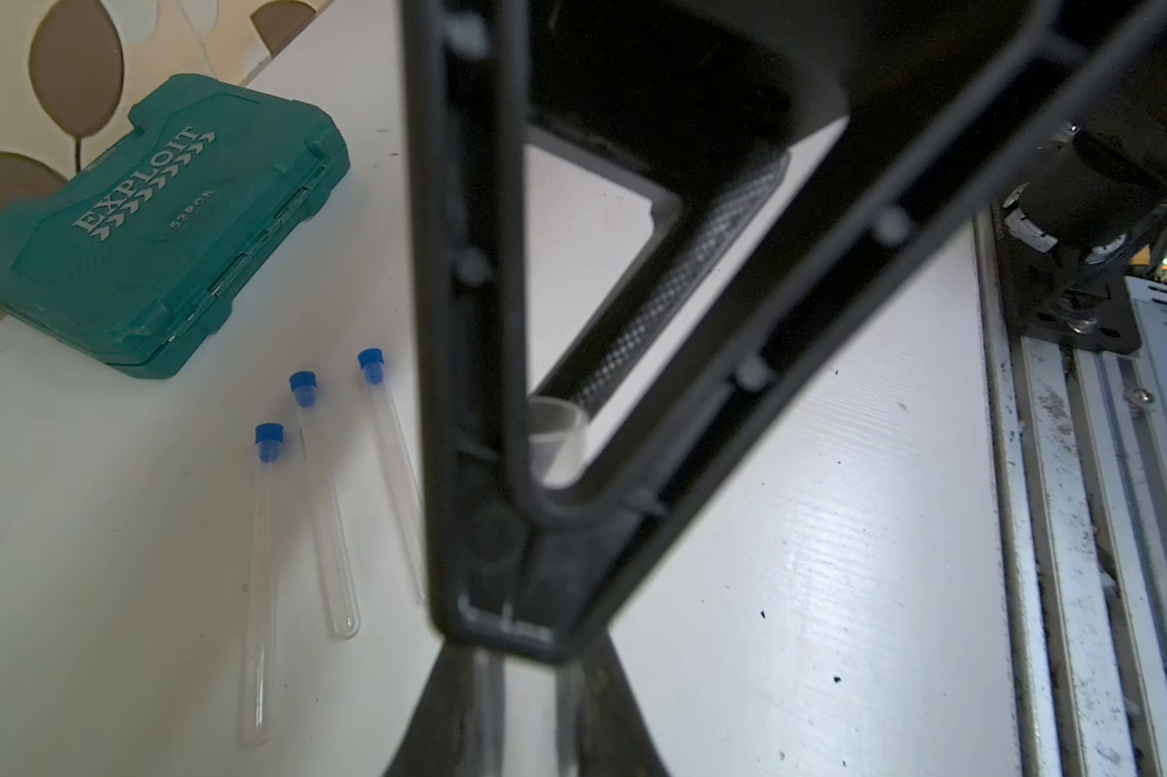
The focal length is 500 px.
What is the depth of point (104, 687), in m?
0.261
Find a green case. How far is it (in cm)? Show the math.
Pixel: (149, 229)
Edges: (44, 331), (272, 95)
Apparent span = sqrt((272 - 44)**2 + (331 - 95)**2) = 328 px
Actual span ~ 23.9 cm
Distance from the camera = focal length * actual span / apparent span = 500 * 23.9 / 328 = 36.4 cm
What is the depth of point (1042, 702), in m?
0.238
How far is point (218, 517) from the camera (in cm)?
30.3
